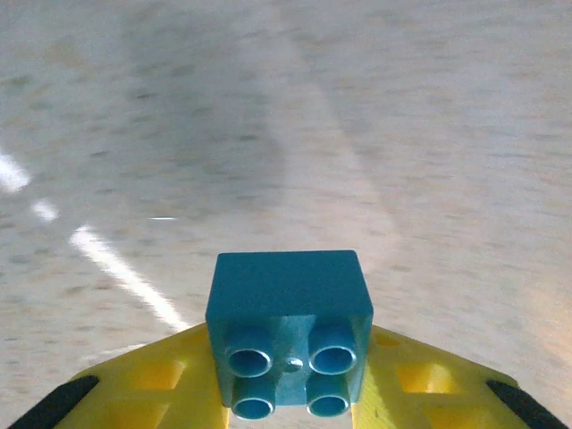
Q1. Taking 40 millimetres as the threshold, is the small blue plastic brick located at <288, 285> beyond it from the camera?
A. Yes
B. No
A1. A

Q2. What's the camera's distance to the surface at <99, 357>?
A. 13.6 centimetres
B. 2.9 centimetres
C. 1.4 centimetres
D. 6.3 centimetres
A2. A

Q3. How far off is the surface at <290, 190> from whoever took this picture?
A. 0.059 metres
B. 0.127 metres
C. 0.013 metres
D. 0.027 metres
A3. B

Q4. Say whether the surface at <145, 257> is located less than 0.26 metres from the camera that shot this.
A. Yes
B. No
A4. A

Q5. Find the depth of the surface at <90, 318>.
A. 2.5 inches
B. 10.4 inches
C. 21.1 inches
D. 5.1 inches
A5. D

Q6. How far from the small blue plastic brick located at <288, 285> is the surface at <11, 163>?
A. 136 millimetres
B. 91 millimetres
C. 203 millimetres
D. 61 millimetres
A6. B

